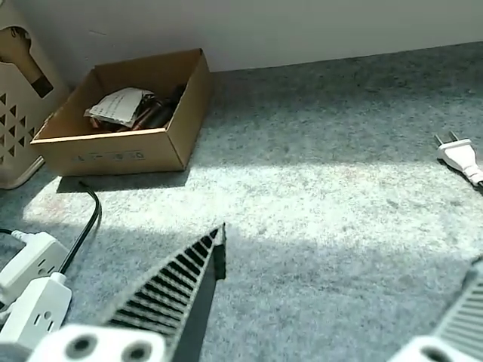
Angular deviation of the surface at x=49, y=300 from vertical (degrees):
12
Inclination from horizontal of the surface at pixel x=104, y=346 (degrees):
28
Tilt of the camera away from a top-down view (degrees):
45
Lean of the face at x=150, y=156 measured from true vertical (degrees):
2
